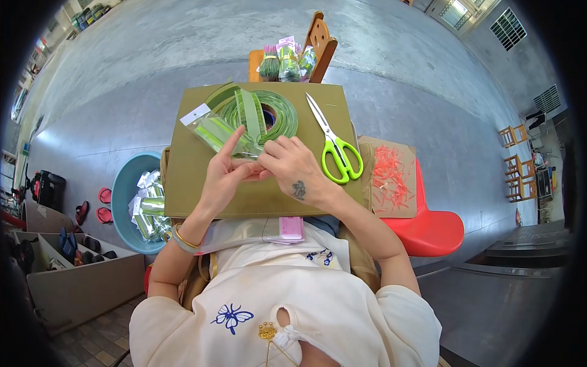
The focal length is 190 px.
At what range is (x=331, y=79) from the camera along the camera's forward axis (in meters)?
1.090

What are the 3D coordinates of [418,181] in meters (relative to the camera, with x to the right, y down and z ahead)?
(0.514, -0.007, 0.650)

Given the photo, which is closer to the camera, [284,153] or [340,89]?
[284,153]

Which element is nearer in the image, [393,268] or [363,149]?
[393,268]

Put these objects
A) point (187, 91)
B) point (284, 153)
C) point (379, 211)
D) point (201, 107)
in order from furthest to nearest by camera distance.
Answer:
point (379, 211) → point (187, 91) → point (201, 107) → point (284, 153)

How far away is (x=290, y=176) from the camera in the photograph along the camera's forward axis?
0.256 meters

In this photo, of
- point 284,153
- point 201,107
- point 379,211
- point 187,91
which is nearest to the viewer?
point 284,153

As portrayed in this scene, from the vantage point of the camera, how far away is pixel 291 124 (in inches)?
14.61

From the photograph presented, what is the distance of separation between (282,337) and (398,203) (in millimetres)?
636

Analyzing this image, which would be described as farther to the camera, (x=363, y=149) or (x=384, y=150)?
(x=384, y=150)

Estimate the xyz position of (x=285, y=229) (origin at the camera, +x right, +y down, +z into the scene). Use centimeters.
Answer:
(-1.5, 8.5, 34.4)

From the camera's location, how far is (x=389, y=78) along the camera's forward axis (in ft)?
3.789

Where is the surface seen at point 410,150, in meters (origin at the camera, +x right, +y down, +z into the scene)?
(0.479, -0.134, 0.656)

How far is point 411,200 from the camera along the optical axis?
0.635m

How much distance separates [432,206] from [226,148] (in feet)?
4.169

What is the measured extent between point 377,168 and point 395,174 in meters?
0.086

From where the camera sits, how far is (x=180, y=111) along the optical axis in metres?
0.399

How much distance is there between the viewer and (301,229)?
0.349 m

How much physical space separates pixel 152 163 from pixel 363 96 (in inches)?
47.07

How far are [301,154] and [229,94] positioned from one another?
26.2cm

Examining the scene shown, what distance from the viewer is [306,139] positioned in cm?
42.6

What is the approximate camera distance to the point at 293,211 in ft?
1.260

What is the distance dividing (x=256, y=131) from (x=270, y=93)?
0.112 meters
